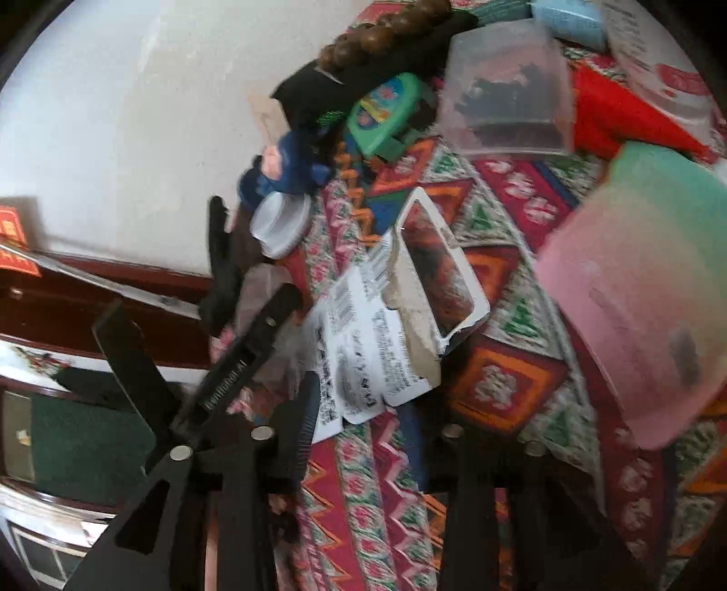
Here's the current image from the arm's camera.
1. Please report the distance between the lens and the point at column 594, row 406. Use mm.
64 mm
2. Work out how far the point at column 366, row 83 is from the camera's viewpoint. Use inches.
5.6 in
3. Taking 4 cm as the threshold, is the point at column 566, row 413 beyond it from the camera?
yes
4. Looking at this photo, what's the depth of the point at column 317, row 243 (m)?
0.205 m
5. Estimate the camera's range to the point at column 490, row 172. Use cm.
10.7 cm
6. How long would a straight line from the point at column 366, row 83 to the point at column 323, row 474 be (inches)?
10.2 in
